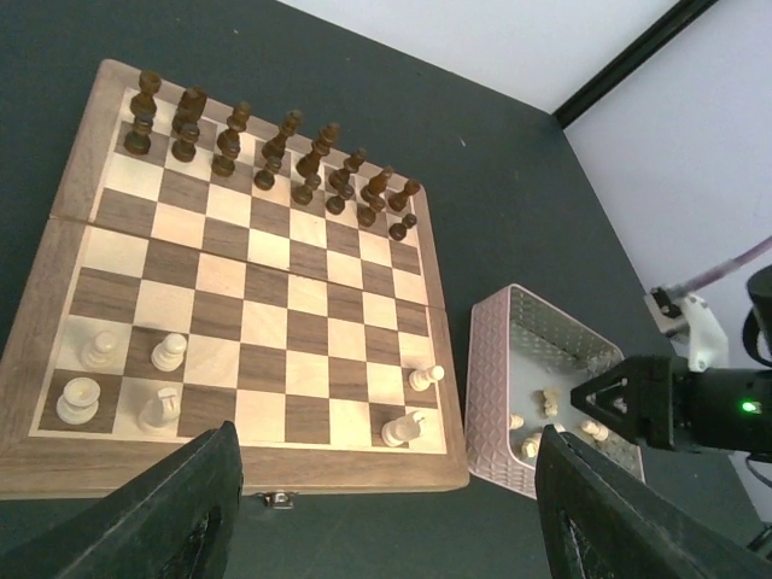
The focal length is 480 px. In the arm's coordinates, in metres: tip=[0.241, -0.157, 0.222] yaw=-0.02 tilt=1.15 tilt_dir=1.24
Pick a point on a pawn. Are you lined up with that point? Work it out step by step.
Pawn: pixel (167, 356)
Going straight down, the gripper lands at: (170, 545)
Offset right in the image ≈ -0.028 m
Offset up in the image ≈ 0.086 m
Image right, in the arm's axes = (cos(yaw), sin(yaw)) = (cos(-0.02), sin(-0.02)) = (1.000, -0.020)
Image up, in the arm's axes = (-sin(yaw), cos(yaw)) = (0.020, 1.000)
Move = offset right · image right + offset up · image up = -0.028 · (1.000, -0.020) + 0.086 · (0.020, 1.000) = (-0.026, 0.087) m
New position = tip + move = (0.241, -0.157) + (-0.026, 0.087) = (0.215, -0.070) m
Distance to move = √((-0.026)² + 0.087²) = 0.091 m
Lined up (within 0.02 m)? 0.091 ≥ 0.02, so no
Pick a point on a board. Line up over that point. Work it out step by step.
Board: pixel (309, 314)
Going straight down, the gripper lands at: (170, 545)
Offset right in the image ≈ 0.055 m
Offset up in the image ≈ 0.147 m
Image right, in the arm's axes = (cos(yaw), sin(yaw)) = (cos(-0.02), sin(-0.02)) = (1.000, -0.020)
Image up, in the arm's axes = (-sin(yaw), cos(yaw)) = (0.020, 1.000)
Move = offset right · image right + offset up · image up = 0.055 · (1.000, -0.020) + 0.147 · (0.020, 1.000) = (0.058, 0.146) m
New position = tip + move = (0.241, -0.157) + (0.058, 0.146) = (0.299, -0.011) m
Distance to move = √(0.058² + 0.146²) = 0.157 m
Lined up before the move (within 0.02 m)? 0.157 ≥ 0.02, so no
